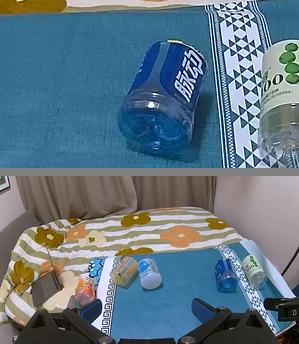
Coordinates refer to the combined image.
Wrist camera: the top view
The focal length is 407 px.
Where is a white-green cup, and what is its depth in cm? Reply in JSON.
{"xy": [293, 104], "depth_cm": 32.1}
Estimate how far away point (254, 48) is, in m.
0.452
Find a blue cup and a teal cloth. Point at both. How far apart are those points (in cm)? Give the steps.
Blue cup: pixel (166, 99), depth ≈ 32.7 cm
Teal cloth: pixel (60, 120), depth ≈ 39.1 cm
Offset in the image plane ≈ 10.5 cm
Depth offset = 39.1 - 32.7 = 6.4 cm
Straight-line distance = √(offset in the image plane² + depth offset²) = √(10.5² + 6.4²) = 12.3 cm
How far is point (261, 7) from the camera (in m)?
0.512
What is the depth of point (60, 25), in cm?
48.4
